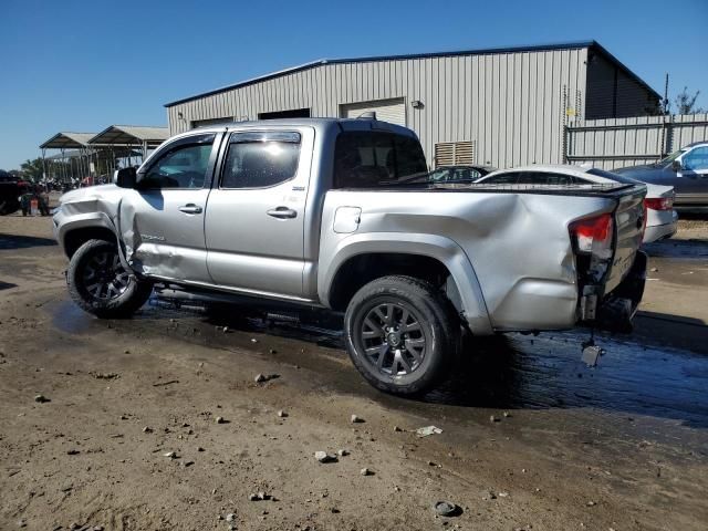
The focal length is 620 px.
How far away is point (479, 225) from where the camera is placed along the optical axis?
392cm

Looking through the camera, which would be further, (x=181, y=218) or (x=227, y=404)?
(x=181, y=218)

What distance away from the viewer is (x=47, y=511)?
9.47 ft

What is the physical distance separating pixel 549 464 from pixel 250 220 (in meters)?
2.88

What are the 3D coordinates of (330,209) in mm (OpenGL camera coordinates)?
(-176, 413, -4582)

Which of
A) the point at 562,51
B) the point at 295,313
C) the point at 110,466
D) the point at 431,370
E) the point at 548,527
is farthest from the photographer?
the point at 562,51

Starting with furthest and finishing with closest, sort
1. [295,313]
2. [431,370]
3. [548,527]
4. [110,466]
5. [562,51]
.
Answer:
[562,51] → [295,313] → [431,370] → [110,466] → [548,527]

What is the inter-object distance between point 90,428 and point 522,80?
18.8m

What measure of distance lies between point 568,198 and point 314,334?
316 centimetres

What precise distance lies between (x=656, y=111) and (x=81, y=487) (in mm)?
31882

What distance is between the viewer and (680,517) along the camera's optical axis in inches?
114

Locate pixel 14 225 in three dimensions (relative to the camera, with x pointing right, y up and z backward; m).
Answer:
(-9.82, 1.17, -17.92)

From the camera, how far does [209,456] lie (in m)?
3.46

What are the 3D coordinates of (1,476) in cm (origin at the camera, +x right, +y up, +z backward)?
(-183, -110, -322)

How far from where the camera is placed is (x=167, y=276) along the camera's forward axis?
5781 mm

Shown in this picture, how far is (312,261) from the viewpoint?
15.5 feet

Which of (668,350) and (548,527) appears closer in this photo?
(548,527)

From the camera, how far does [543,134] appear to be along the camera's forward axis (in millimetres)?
19891

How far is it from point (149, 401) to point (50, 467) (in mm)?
1025

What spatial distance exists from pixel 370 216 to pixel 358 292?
0.57 meters

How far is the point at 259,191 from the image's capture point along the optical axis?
16.3 feet

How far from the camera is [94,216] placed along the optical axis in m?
6.29

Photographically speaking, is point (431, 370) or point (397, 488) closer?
point (397, 488)
